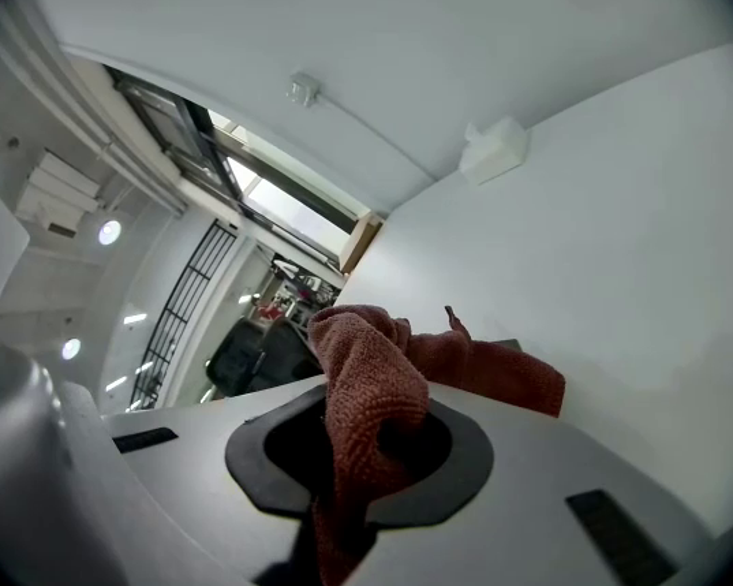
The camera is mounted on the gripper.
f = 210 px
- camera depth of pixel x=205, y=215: 380 cm
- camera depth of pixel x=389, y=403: 6 cm
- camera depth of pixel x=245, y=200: 269 cm
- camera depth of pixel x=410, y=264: 42 cm
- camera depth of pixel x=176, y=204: 340 cm
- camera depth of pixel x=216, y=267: 393 cm
